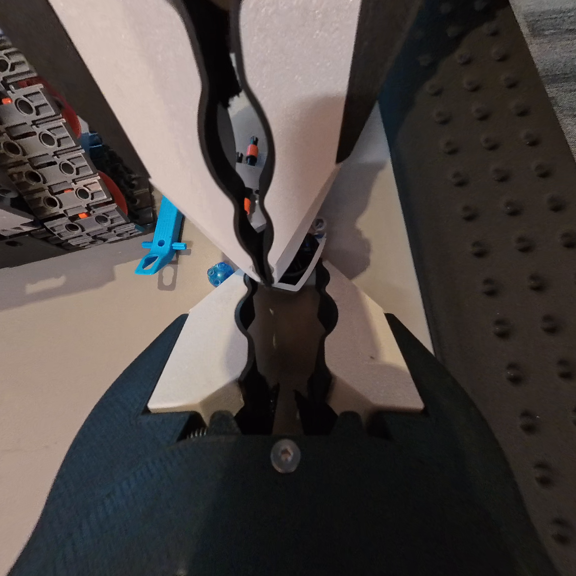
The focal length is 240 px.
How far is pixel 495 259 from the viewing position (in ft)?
0.433

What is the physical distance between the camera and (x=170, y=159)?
0.069m

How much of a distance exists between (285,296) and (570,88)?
1.800 metres

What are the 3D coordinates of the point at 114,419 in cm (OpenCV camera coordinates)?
(-4.3, 3.2, 5.9)

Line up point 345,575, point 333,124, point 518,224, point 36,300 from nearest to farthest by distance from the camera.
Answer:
point 345,575 → point 333,124 → point 518,224 → point 36,300

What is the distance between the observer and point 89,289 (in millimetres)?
157

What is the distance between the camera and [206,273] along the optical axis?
15.7 cm

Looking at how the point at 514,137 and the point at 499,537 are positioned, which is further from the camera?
the point at 514,137

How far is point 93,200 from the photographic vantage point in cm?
12.2

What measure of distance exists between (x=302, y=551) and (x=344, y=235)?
0.479 feet

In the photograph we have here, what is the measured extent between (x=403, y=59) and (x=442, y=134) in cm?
6.4

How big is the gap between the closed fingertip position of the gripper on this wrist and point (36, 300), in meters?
0.166

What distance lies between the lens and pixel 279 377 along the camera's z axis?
14.1 cm

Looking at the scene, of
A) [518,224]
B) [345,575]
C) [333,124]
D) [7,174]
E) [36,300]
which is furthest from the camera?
[36,300]

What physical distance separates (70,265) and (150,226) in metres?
0.059

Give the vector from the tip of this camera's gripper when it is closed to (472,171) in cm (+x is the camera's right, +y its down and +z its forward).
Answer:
(10.9, -5.4, -0.8)

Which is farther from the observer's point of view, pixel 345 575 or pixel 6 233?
pixel 6 233

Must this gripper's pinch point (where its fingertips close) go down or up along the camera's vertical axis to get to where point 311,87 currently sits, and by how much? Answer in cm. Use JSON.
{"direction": "up", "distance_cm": 3.2}

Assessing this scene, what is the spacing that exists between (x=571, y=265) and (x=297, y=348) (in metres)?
0.154

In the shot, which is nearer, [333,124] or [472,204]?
[333,124]

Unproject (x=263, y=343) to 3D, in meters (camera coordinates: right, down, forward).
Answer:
(-0.015, 0.033, 0.146)

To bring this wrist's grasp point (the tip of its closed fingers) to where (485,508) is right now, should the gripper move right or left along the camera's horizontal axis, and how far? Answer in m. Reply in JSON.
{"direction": "right", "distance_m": 0.037}

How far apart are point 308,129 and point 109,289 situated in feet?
0.520

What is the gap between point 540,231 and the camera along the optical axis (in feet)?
0.437

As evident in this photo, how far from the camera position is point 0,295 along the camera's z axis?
15.9 cm

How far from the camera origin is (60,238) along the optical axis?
132 mm

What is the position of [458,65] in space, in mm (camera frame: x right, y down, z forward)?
(112, -146, 159)
